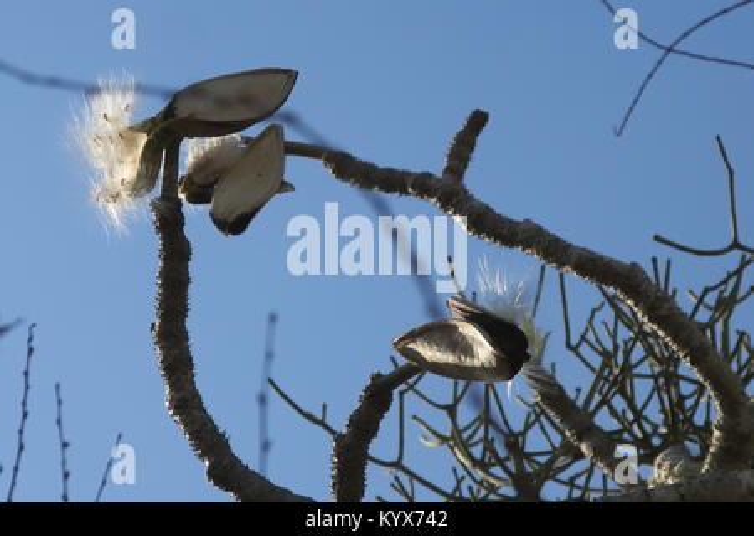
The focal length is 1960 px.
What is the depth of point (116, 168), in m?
1.88
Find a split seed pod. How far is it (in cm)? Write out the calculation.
Pixel: (227, 103)
Opposite edges: (146, 126), (295, 81)
Size in pixels = √((295 − 146)² + (126 − 81)²) = 156 px
Actual size ≈ 13.9 cm
Distance = focal length × actual size / size in pixels = 1960 × 13.9 / 156 = 174.6 cm
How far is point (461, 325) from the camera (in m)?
1.58
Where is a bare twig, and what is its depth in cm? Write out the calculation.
Pixel: (24, 414)
Opposite edges: (12, 501), (34, 324)
Size in pixels = √((34 − 12)² + (501 − 324)²) = 178 px
Actual size ≈ 17.6 cm
Distance = focal length × actual size / size in pixels = 1960 × 17.6 / 178 = 193.8 cm
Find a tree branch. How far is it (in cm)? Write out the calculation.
Pixel: (181, 355)
Opposite edges: (168, 151), (235, 496)
Size in pixels = √((235 − 168)² + (496 − 151)²) = 351 px
Actual size ≈ 28.3 cm
Distance = focal length × actual size / size in pixels = 1960 × 28.3 / 351 = 158.0 cm
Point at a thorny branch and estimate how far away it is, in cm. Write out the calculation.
Pixel: (578, 265)
Opposite edges: (287, 144), (753, 419)
Size in pixels = √((753 − 287)² + (419 − 144)²) = 541 px
Actual size ≈ 43.9 cm
Distance = focal length × actual size / size in pixels = 1960 × 43.9 / 541 = 159.0 cm
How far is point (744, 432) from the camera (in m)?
1.59
